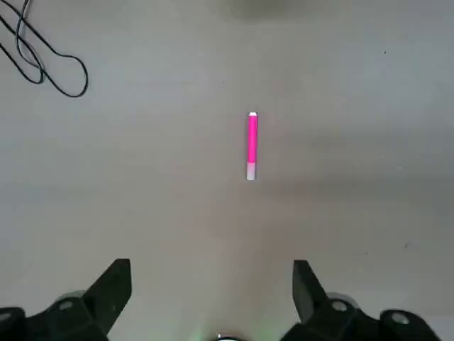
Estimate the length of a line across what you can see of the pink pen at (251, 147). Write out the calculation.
True size ≈ 13.4 cm
Edges: (250, 180), (253, 112)
Size in the image = √((253 − 250)² + (180 − 112)²) = 68 px
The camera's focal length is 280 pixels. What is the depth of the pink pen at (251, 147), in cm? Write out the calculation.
Distance from the camera = focal length × true size ÷ size in the image = 280 × 13.4 ÷ 68 = 55.2 cm
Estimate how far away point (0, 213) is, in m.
0.613
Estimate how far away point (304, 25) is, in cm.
49.4
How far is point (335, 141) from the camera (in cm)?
54.2
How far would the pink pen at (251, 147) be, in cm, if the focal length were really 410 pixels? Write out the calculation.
Distance from the camera = focal length × true size ÷ size in the image = 410 × 13.4 ÷ 68 = 80.8 cm
